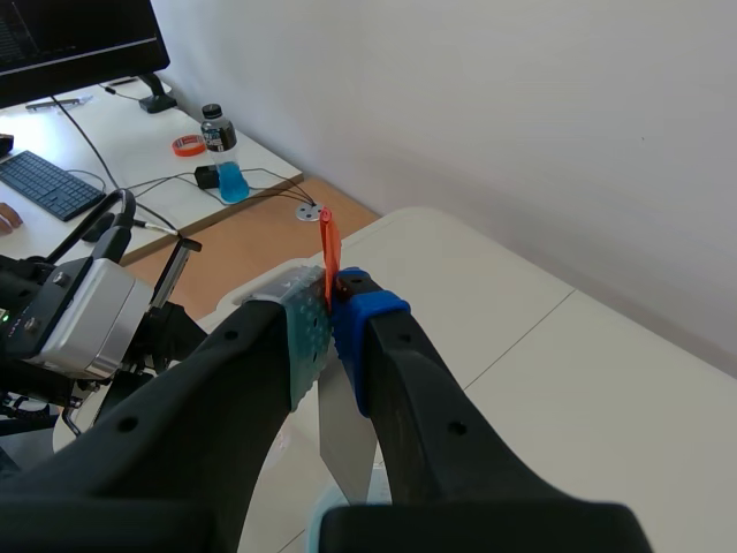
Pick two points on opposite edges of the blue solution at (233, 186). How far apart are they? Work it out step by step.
Physical size: about 9.2 cm
Opposite edges: (225, 162), (238, 201)
Apparent size = sqrt((238 - 225)^2 + (201 - 162)^2) = 41 px
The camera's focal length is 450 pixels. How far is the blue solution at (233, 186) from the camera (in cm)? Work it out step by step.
Distance = focal length * physical size / apparent size = 450 * 9.2 / 41 = 101.0 cm
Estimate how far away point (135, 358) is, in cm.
24.8
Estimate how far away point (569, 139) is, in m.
0.608
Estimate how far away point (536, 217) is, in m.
0.712
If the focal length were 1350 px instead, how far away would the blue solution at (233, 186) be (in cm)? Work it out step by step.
Distance = focal length * physical size / apparent size = 1350 * 9.2 / 41 = 302.9 cm
